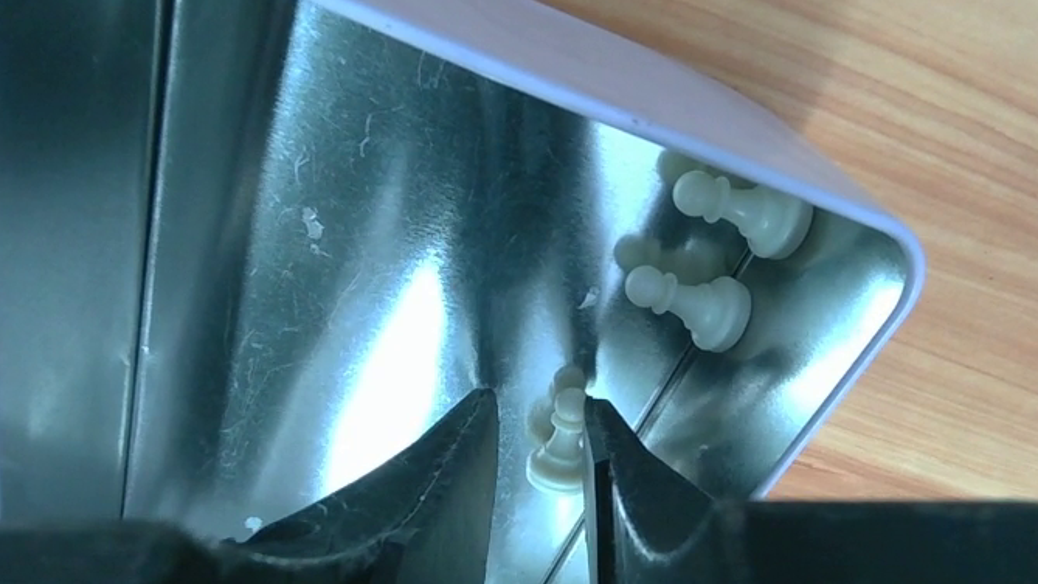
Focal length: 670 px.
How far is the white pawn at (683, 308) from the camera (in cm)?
13.9
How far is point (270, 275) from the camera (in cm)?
13.8
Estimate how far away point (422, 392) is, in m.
0.158
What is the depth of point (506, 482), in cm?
17.8
